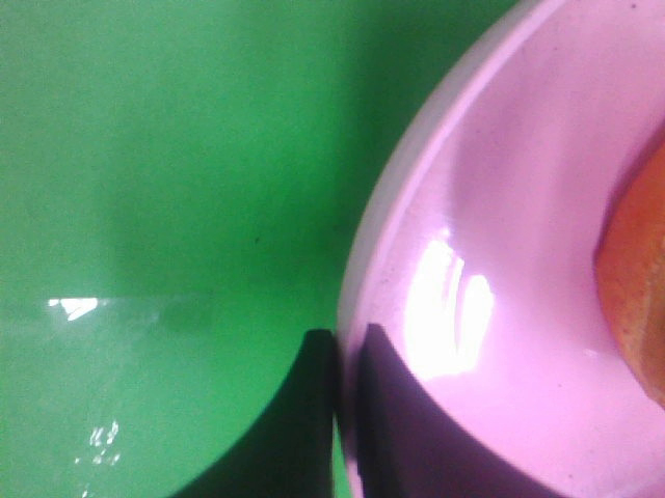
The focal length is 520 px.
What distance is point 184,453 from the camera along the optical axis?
15.1cm

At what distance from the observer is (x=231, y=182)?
0.130 m

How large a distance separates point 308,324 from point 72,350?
0.062m

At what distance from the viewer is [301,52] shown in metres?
0.124

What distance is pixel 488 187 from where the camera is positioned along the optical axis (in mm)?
135

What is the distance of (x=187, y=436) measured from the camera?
5.89 inches

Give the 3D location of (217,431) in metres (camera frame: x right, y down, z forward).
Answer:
(-0.033, 0.058, 0.151)

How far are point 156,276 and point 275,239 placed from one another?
0.104 feet

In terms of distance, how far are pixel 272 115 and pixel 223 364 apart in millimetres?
70

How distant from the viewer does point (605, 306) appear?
0.150 meters

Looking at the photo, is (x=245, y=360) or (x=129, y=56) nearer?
(x=129, y=56)

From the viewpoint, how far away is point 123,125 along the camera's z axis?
0.400 ft

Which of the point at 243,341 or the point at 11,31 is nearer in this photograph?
the point at 11,31

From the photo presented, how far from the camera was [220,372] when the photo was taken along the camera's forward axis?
14.6cm

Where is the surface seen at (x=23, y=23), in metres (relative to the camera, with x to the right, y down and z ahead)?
(-0.066, -0.044, 0.113)

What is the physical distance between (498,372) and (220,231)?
3.44 inches
